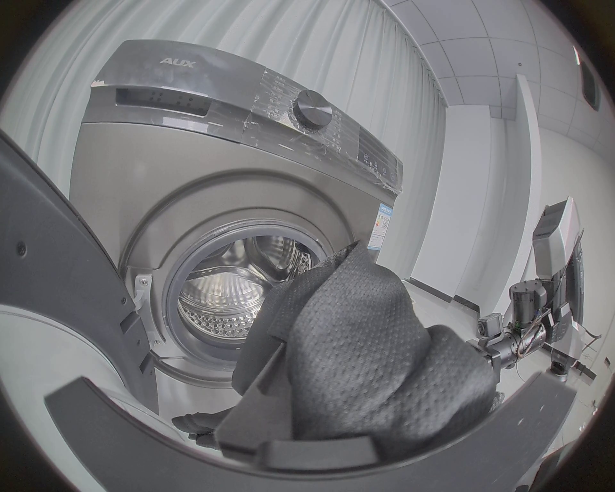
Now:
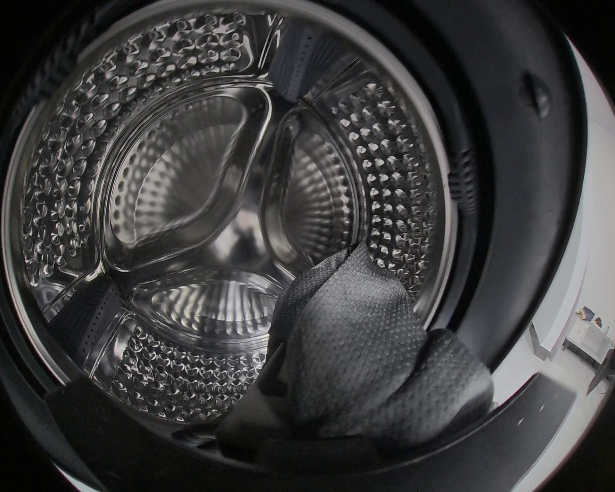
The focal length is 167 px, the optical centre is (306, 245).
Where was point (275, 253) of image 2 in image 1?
[251, 257]
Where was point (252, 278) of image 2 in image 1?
[239, 271]
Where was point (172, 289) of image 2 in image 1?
[196, 279]
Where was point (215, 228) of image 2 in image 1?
[221, 247]
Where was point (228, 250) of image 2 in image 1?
[227, 258]
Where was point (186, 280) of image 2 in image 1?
[204, 274]
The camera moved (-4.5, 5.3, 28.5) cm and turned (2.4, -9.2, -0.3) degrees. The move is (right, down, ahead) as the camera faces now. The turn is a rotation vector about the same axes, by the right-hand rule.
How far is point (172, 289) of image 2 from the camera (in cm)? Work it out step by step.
Match in image 1: (196, 279)
Lens distortion: too large to triangulate
Depth by eye ≈ 23.9 cm
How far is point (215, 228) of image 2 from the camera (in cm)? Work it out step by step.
Match in image 1: (221, 247)
Lens distortion: too large to triangulate
Depth by eye ≈ 23.1 cm
